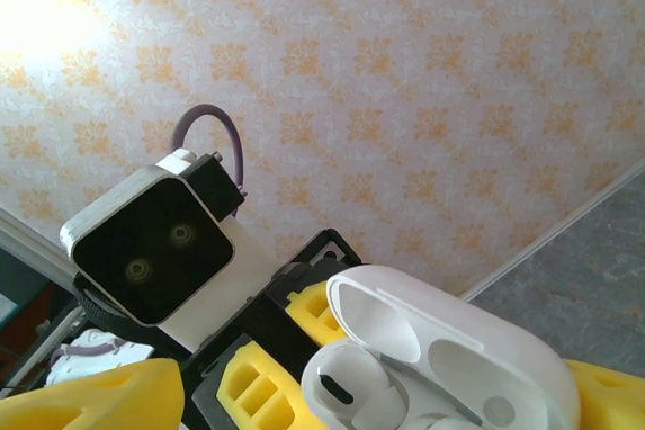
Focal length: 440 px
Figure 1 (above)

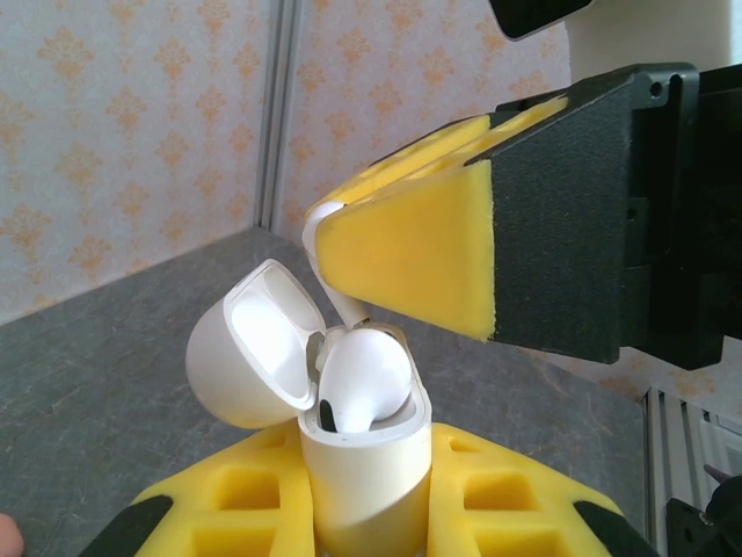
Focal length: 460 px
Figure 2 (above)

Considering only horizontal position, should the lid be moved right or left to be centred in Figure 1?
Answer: left
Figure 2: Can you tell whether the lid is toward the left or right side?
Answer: left
